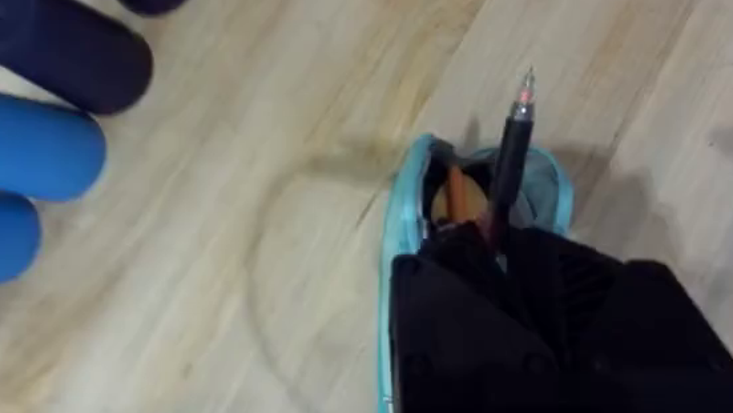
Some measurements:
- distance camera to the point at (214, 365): 36 centimeters
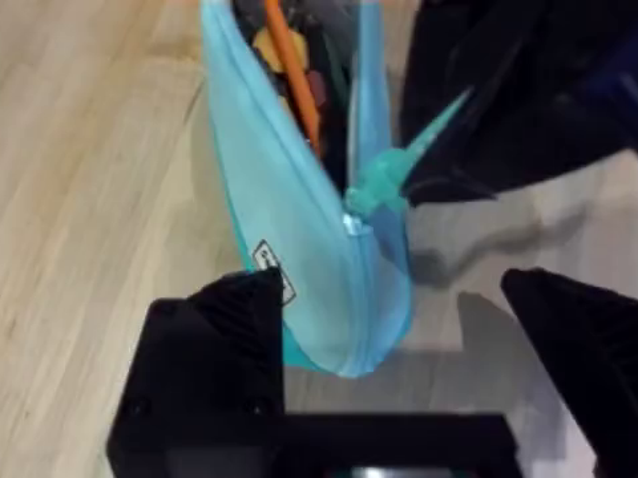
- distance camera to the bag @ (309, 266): 22 centimeters
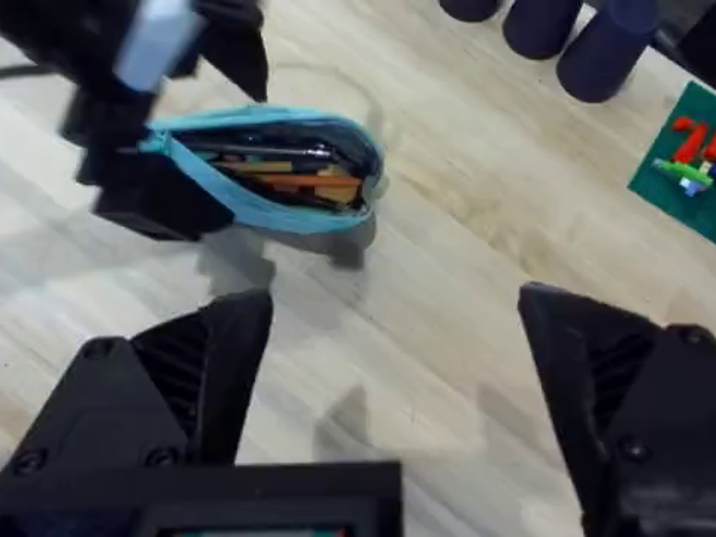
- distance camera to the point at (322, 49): 59 centimeters
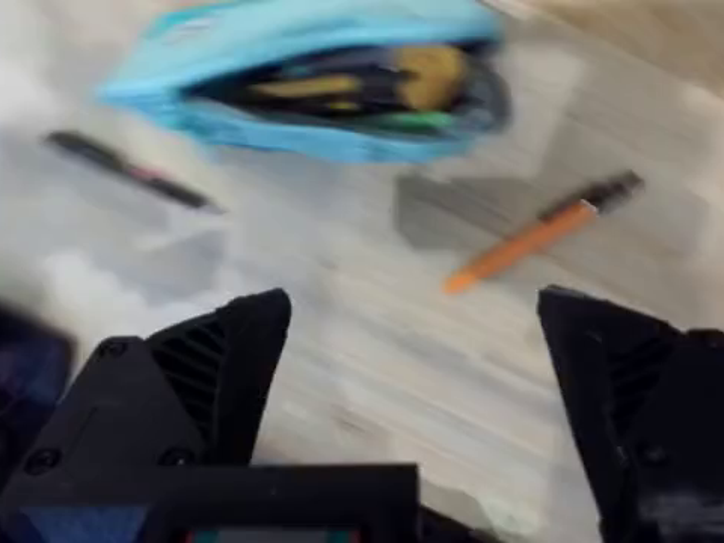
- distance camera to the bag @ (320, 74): 33 centimeters
